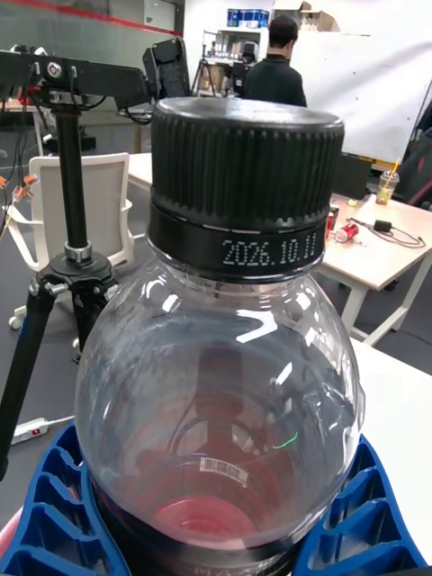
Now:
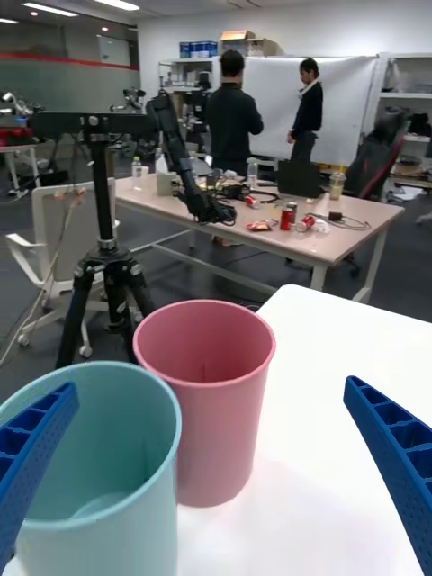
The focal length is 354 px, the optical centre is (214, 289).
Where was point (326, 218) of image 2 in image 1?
[371, 227]
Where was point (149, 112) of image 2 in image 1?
[149, 66]
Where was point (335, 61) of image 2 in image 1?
[395, 44]
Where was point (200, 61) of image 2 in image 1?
[247, 31]
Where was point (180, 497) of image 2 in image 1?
out of view
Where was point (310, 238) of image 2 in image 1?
[349, 252]
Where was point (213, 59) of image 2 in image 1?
[262, 31]
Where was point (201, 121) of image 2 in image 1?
[240, 97]
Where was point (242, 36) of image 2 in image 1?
[297, 7]
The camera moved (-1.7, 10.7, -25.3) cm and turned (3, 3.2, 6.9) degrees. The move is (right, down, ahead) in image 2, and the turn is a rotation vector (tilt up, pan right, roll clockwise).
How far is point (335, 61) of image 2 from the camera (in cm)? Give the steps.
Match in image 1: (395, 44)
Lens distortion: small
With the camera's turn undone = (395, 44) rotated by (-3, -3.2, -6.9) degrees = (338, 58)
Parallax in x = 338 - 335 = 3 px, too small to triangulate
Depth by eye: about 513.8 cm
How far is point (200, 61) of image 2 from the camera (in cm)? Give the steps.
Match in image 1: (247, 31)
Lens distortion: small
With the camera's turn undone = (247, 31) rotated by (-3, -3.2, -6.9) degrees = (197, 58)
Parallax in x = 197 - 200 = -3 px, too small to triangulate
Depth by eye: about 599.3 cm
